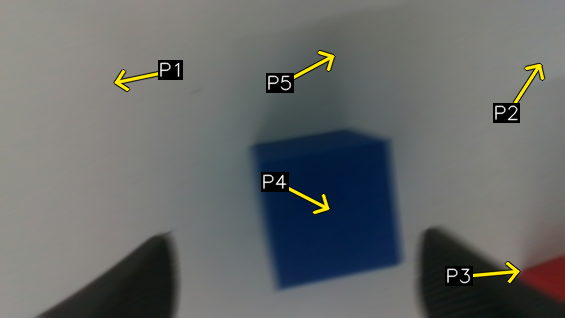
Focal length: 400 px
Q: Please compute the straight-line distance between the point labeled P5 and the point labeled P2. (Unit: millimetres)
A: 109 millimeters
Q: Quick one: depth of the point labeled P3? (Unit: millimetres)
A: 223 millimeters
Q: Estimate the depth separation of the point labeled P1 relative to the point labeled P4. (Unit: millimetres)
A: 31 millimeters
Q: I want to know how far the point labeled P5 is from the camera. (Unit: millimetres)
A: 190 millimeters
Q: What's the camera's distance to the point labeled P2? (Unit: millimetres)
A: 205 millimeters
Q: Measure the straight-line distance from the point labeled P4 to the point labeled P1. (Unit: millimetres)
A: 110 millimeters
